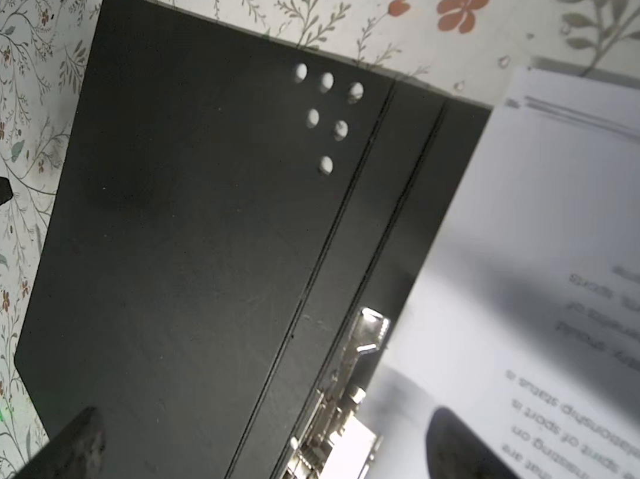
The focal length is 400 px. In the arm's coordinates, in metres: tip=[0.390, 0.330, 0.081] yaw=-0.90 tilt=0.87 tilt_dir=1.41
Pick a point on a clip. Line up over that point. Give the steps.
Clip: pixel (332, 411)
Spot straight below the gripper: (373, 371)
Offset right in the picture ≈ -0.019 m
Offset up in the picture ≈ -0.018 m
Picture right, in the arm's axes = (cos(yaw), sin(yaw)) = (cos(-0.90), sin(-0.90)) = (0.622, -0.783)
Picture up, in the arm's axes = (-sin(yaw), cos(yaw)) = (0.783, 0.622)
Move = offset right * picture right + offset up * picture up = -0.019 * (0.622, -0.783) + (-0.018) * (0.783, 0.622) = (-0.026, 0.004) m
Target = tip + move = (0.390, 0.330) + (-0.026, 0.004) = (0.364, 0.334) m
Distance to move = sqrt((-0.026)^2 + 0.004^2) = 0.026 m
Lined up before moving (within 0.02 m)? 0.026 >= 0.02, so no
